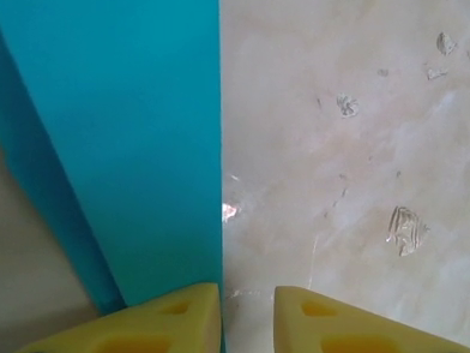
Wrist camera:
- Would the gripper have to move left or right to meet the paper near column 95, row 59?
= left
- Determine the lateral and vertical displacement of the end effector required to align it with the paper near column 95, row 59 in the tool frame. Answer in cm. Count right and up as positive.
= -2.5, 4.9
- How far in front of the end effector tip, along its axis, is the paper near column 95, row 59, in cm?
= 0.5
